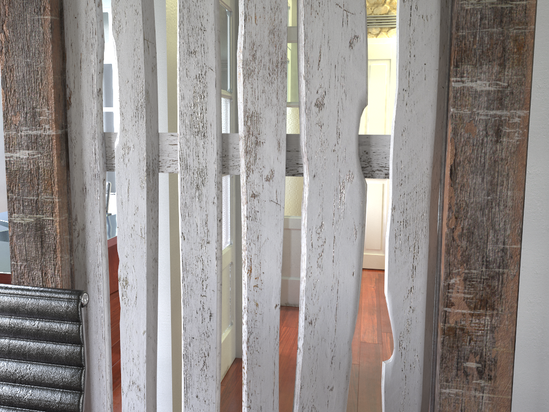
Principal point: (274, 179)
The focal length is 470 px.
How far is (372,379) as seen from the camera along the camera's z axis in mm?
2695

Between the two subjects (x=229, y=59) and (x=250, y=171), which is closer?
(x=250, y=171)

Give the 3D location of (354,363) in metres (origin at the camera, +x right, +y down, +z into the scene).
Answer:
(0.48, 1.12, 2.88)

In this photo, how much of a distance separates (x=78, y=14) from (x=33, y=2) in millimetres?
124

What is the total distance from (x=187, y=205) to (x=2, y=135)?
4.34m

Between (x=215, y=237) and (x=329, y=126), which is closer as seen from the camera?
(x=329, y=126)

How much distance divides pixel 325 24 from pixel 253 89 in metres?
0.26

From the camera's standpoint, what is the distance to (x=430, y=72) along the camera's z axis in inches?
48.0

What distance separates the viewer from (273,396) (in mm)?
1394

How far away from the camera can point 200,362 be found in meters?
1.43

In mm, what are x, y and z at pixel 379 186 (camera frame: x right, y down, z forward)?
(1042, 74, 4697)

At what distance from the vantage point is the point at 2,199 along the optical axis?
4.90m

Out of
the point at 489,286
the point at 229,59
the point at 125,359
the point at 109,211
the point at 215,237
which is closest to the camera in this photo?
the point at 489,286

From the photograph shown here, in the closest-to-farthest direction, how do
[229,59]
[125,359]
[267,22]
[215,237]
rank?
[267,22], [215,237], [125,359], [229,59]

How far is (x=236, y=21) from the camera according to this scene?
273 cm

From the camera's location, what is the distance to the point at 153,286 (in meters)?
1.45

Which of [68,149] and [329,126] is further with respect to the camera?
[68,149]

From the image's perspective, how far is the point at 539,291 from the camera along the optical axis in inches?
46.5

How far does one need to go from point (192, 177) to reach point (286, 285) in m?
2.57

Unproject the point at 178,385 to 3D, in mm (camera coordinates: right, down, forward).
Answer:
(-368, 787, 1815)

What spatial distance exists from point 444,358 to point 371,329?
223 cm

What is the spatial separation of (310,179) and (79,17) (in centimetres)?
83

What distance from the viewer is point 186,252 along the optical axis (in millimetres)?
1403
